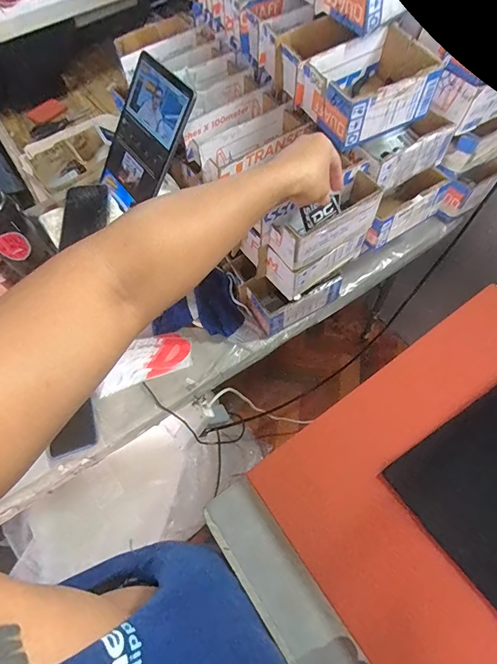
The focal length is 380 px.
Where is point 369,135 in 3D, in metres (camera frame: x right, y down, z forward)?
(0.179, -0.289, 0.567)

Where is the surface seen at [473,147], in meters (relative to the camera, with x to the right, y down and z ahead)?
(0.401, -0.328, 0.684)

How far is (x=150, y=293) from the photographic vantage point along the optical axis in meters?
0.31

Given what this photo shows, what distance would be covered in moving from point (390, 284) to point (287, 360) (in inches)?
20.11

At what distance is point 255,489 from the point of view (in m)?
0.47

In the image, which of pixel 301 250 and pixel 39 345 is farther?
pixel 301 250

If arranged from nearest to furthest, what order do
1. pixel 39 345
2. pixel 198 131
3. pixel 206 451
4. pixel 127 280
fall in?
pixel 39 345 < pixel 127 280 < pixel 198 131 < pixel 206 451

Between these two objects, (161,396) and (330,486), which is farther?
(161,396)

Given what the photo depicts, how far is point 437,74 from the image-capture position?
20.90 inches

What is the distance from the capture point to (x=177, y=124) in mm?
613

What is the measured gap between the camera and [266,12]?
0.66 metres

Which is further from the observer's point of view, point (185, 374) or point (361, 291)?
point (361, 291)

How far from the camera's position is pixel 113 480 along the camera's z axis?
3.235ft

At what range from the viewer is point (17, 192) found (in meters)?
1.48

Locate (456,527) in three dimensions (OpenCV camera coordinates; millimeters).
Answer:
(247, 232, 456)

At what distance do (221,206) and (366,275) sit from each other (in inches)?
19.27

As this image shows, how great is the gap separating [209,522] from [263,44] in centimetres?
72.4

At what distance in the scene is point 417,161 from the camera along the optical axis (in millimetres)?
619

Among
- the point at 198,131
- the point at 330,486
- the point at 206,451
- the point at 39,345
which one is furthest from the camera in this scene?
the point at 206,451

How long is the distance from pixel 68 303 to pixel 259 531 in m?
0.36

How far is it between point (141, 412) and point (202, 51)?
69.9 centimetres

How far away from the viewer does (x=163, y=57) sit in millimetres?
759

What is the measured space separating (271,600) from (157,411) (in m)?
0.34
